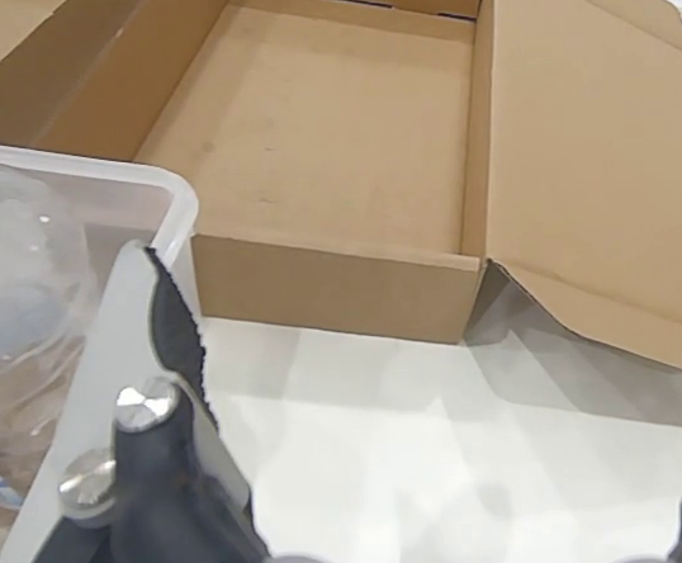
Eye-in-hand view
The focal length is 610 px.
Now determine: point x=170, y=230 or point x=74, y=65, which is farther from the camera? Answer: Between point x=170, y=230 and point x=74, y=65, the greater distance from the camera belongs to point x=74, y=65.
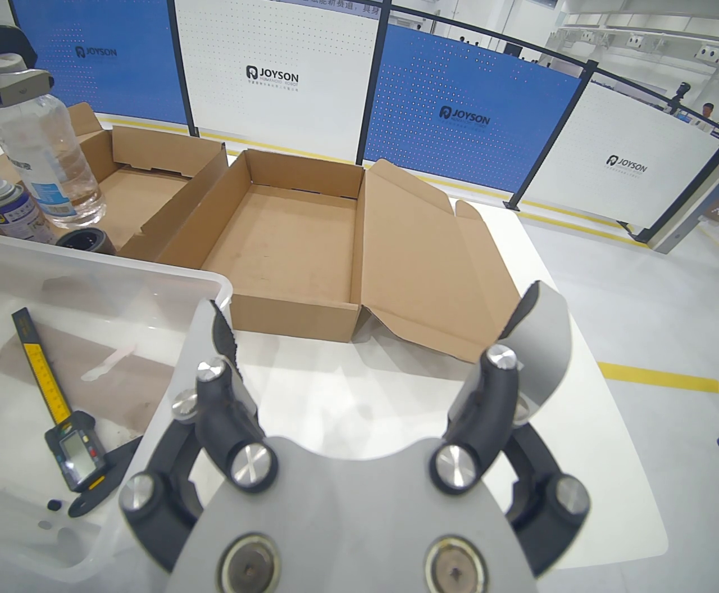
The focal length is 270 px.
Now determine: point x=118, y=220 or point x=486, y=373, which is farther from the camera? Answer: Between point x=118, y=220 and point x=486, y=373, the greater distance from the camera belongs to point x=118, y=220.
